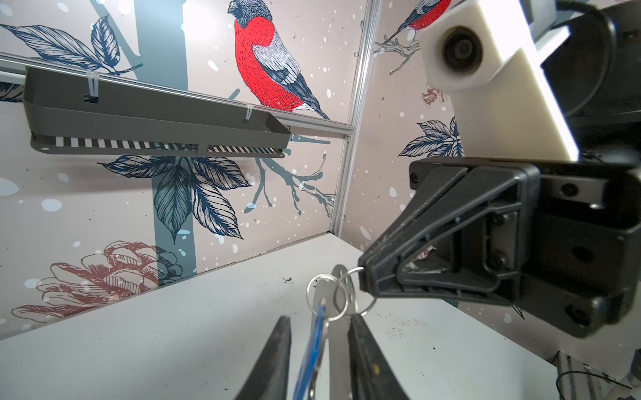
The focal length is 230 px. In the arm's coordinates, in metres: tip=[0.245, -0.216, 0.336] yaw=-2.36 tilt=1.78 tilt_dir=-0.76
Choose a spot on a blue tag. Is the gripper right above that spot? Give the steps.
Blue tag: at (313, 346)
Where the gripper would land: (315, 337)
Error right in the image ≈ 0.000 m
Error up in the image ≈ -0.003 m
Image right, in the arm's axes = (cos(yaw), sin(yaw)) = (cos(-2.36), sin(-2.36)) = (-0.710, -0.704)
Image up, in the arm's axes = (-sin(yaw), cos(yaw)) = (0.704, -0.710)
Move = error right · image right + error up · image up = 0.000 · (-0.710, -0.704) + (-0.003) · (0.704, -0.710) = (-0.002, 0.002) m
Target = tip + move = (0.245, -0.216) + (-0.002, 0.002) = (0.243, -0.214) m
Distance to move = √((-0.002)² + 0.002²) = 0.003 m
Lined up (within 0.02 m)? 0.003 < 0.02, so yes
